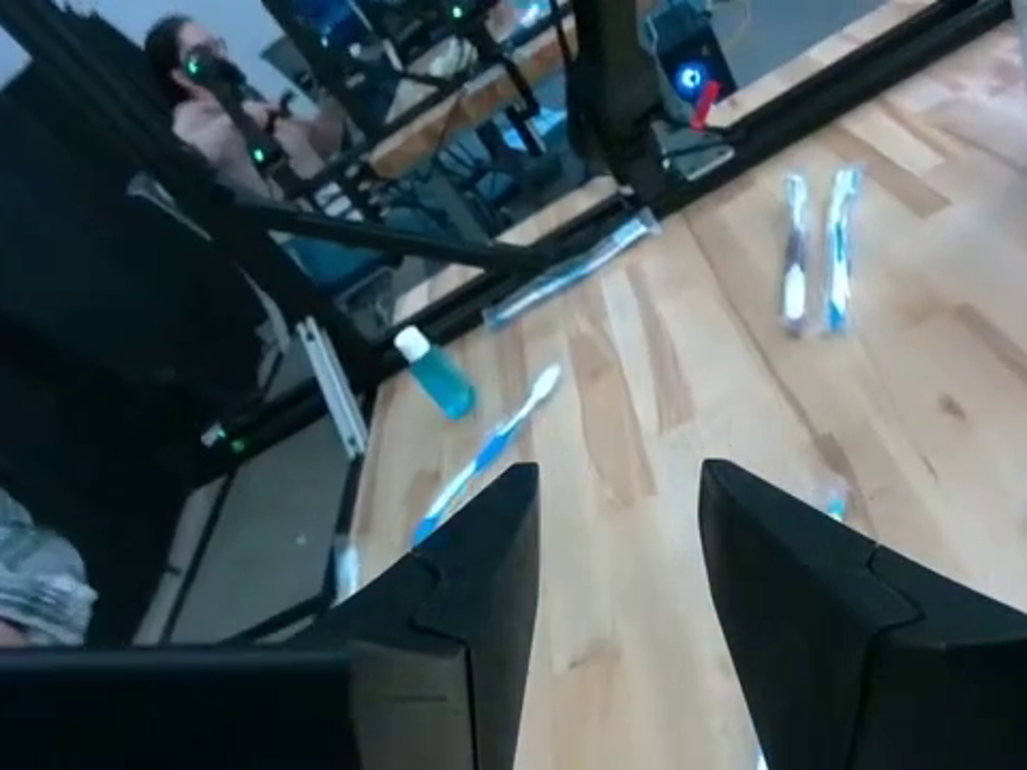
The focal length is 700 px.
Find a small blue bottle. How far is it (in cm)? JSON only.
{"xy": [448, 386], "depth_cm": 62.2}
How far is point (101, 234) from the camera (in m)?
2.912
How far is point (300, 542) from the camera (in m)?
2.277
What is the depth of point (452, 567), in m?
0.071
